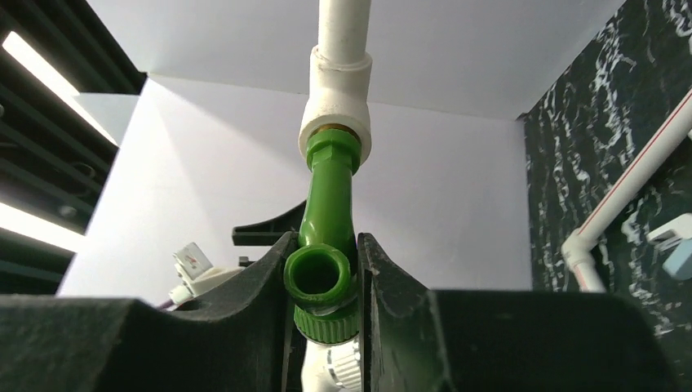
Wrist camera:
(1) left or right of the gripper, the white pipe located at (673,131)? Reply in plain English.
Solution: With respect to the fingers, the white pipe located at (673,131) is located on the right.
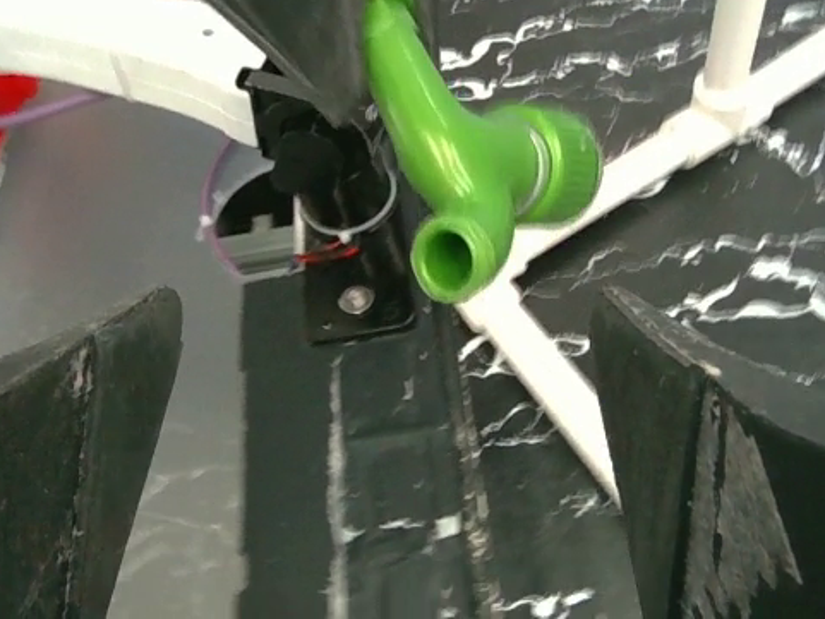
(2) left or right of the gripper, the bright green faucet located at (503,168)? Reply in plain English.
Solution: With respect to the fingers, the bright green faucet located at (503,168) is located on the right.
